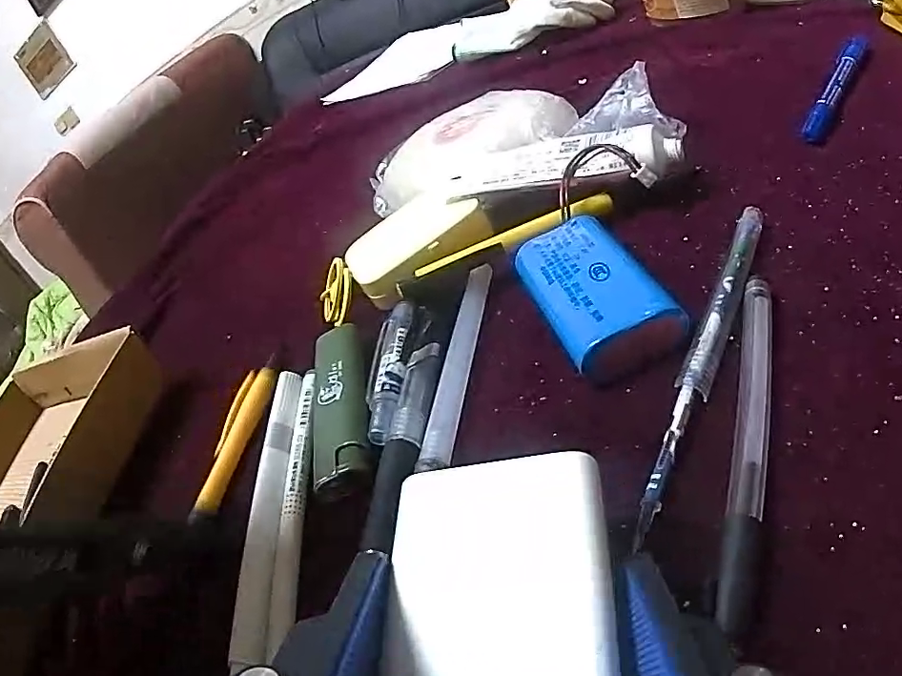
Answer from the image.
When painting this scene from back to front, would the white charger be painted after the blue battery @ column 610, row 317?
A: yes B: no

A

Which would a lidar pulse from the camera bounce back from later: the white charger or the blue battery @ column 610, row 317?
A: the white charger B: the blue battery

B

